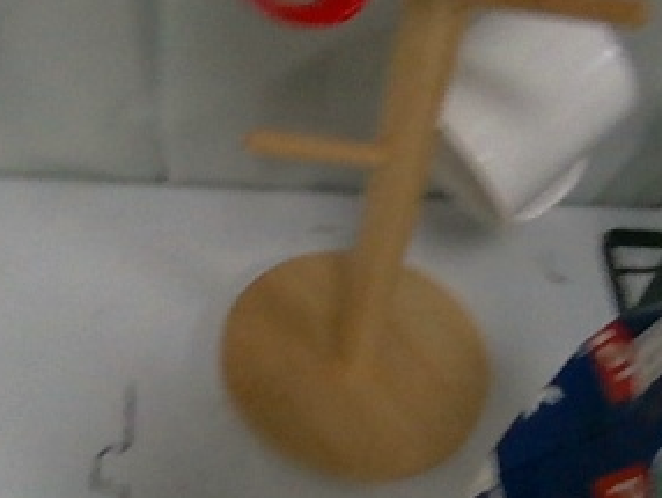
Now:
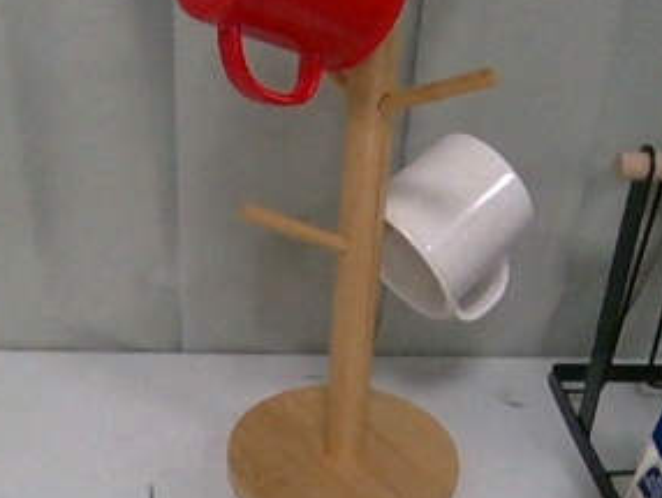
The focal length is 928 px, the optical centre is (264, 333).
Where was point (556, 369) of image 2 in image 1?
[612, 235]
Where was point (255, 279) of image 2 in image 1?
[260, 120]
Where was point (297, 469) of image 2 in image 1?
[300, 379]
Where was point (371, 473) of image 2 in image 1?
[387, 389]
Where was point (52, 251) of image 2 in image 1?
out of view
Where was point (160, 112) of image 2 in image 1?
out of view
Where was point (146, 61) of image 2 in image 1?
out of view
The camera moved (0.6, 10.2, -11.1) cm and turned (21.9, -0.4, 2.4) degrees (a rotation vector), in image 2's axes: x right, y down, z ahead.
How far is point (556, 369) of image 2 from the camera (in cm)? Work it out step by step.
Match in image 1: (612, 235)
Lens distortion: small
Corrected for the turn = (612, 235) rotated by (-21.9, 0.4, -2.4) degrees = (633, 581)
Shift in y = 581 − 369 = 212 px
Pixels from centre = 581 − 333 = 248 px
Depth = (focal length × move down − pixels from centre × move ahead) / shift = (928 × 10.2 − 248 × (-11.1)) / 212 = (9465.6 − (-2752.8)) / 212 = 12218.4 / 212 = 57.6 cm
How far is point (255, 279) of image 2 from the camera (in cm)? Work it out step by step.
Match in image 1: (260, 120)
Lens distortion: small
Corrected for the turn = (260, 120) rotated by (-21.9, 0.4, -2.4) degrees = (265, 480)
Shift in y = 480 − 279 = 201 px
Pixels from centre = 480 − 333 = 147 px
Depth = (focal length × move down − pixels from centre × move ahead) / shift = (928 × 10.2 − 147 × (-11.1)) / 201 = (9465.6 − (-1631.7)) / 201 = 11097.3 / 201 = 55.2 cm
